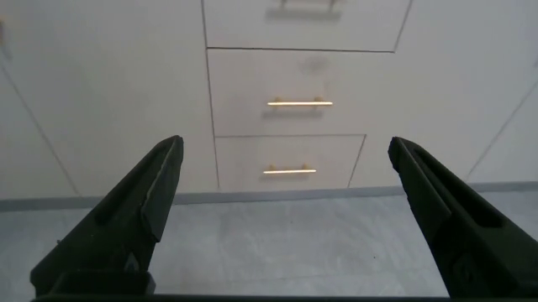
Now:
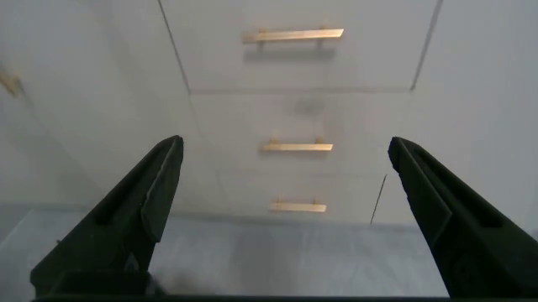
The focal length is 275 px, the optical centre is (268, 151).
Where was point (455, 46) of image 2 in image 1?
[423, 16]
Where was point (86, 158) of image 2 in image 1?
[62, 131]
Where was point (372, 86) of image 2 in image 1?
[365, 47]
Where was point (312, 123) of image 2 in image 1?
[314, 82]
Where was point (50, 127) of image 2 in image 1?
[28, 90]
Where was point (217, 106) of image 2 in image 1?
[233, 64]
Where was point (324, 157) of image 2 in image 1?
[321, 116]
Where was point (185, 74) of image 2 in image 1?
[210, 28]
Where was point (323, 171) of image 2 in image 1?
[316, 132]
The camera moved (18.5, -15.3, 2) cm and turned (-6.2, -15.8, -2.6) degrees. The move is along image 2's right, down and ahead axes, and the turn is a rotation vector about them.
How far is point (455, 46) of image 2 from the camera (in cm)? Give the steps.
Same point in image 1: (423, 16)
Lens distortion: small
Corrected for the turn = (423, 16) rotated by (6.2, 15.8, 2.6) degrees = (573, -52)
Shift in x = 573 - 455 = 118 px
Pixels from centre = 573 - 268 = 305 px
Depth = (focal length × move right - pixels from centre × move ahead) / shift = (275 × 18.5 - 305 × 2) / 118 = (5087.5 - 610) / 118 = 4477.5 / 118 = 37.9 cm
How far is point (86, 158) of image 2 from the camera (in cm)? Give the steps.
Same point in image 1: (62, 131)
Lens distortion: small
Corrected for the turn = (62, 131) rotated by (6.2, 15.8, 2.6) degrees = (162, 99)
Shift in x = 162 - 86 = 76 px
Pixels from centre = 162 - 268 = -106 px
Depth = (focal length × move right - pixels from centre × move ahead) / shift = (275 × 18.5 - (-106) × 2) / 76 = (5087.5 - (-212)) / 76 = 5299.5 / 76 = 69.7 cm
